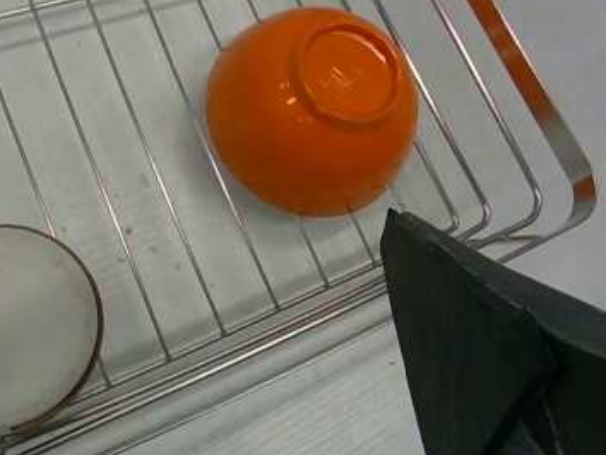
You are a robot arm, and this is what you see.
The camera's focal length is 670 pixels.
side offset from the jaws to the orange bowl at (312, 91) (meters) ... right by 0.053
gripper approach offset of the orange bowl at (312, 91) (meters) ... 0.149
